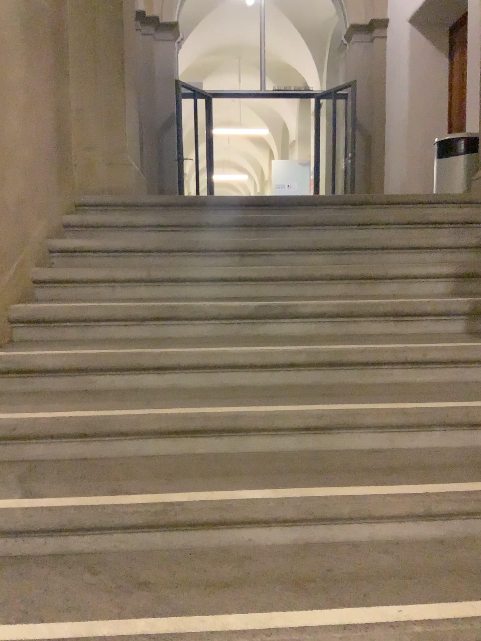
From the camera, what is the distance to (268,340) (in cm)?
227

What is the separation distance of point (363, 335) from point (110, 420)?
1120 millimetres

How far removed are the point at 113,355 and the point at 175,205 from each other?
1.53 m

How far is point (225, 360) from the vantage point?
2145 millimetres

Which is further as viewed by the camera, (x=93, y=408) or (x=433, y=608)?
(x=93, y=408)

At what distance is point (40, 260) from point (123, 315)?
2.08 ft

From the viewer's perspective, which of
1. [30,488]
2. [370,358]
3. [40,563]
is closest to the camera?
[40,563]

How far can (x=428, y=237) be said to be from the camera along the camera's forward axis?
10.0 feet

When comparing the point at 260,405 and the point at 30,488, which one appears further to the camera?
the point at 260,405

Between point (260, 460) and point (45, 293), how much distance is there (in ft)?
4.46

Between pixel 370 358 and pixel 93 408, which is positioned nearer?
pixel 93 408

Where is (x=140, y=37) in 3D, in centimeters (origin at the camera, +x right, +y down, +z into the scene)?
(-72, -202, 390)

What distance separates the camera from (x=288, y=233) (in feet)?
10.3

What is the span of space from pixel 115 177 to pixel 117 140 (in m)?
0.28

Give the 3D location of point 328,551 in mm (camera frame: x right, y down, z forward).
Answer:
(245, 655, 1474)

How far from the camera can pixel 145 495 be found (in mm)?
1507

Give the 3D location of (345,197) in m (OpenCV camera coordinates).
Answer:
(0.70, -0.76, 3.52)

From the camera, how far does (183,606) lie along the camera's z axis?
4.14 ft

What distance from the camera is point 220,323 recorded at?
7.76 feet

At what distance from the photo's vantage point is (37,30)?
8.98 feet

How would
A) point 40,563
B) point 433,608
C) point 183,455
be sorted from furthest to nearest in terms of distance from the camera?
1. point 183,455
2. point 40,563
3. point 433,608

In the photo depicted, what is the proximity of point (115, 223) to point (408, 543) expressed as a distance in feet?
7.73

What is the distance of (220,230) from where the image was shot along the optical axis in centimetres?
314
